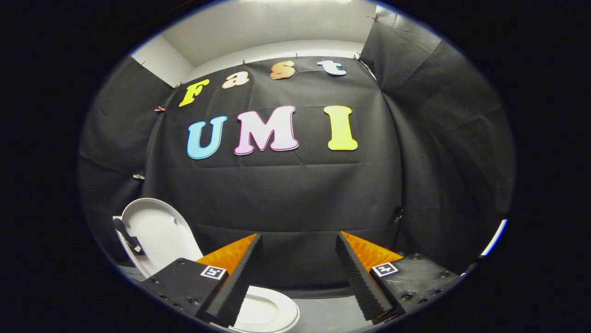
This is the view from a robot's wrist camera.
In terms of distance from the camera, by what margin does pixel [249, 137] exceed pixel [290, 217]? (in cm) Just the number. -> 12.8
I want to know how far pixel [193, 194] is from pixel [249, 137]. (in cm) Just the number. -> 51.7
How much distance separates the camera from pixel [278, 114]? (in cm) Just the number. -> 81.3
